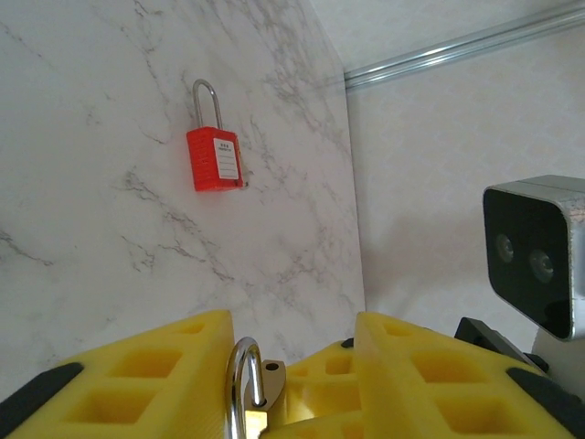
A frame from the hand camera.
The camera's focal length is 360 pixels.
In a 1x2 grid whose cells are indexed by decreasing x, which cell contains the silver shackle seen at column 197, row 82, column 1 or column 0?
column 1
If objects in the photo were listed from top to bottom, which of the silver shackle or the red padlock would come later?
the red padlock
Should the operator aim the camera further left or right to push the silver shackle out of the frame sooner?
right
